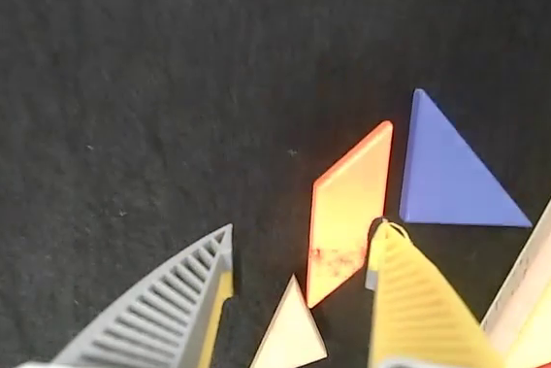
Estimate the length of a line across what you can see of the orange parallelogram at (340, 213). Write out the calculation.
Real size ≈ 2.4 cm
Opposite edges: (311, 210), (375, 217)
Size in the image = √((375 - 311)² + (217 - 210)²) = 64 px
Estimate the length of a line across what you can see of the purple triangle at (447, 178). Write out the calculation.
Real size ≈ 3.4 cm
Opposite edges: (401, 217), (476, 155)
Size in the image = √((476 - 401)² + (217 - 155)²) = 97 px
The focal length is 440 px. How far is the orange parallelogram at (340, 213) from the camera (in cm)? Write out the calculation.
Distance from the camera = focal length × real size / size in the image = 440 × 2.4 / 64 = 16.5 cm
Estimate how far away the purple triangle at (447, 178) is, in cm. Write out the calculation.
Distance from the camera = focal length × real size / size in the image = 440 × 3.4 / 97 = 15.4 cm
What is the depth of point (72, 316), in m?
0.176
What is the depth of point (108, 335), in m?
0.086
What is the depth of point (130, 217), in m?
0.167
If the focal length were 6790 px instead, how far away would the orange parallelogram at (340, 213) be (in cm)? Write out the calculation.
Distance from the camera = focal length × real size / size in the image = 6790 × 2.4 / 64 = 254.6 cm
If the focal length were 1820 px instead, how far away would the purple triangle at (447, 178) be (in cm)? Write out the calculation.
Distance from the camera = focal length × real size / size in the image = 1820 × 3.4 / 97 = 63.8 cm
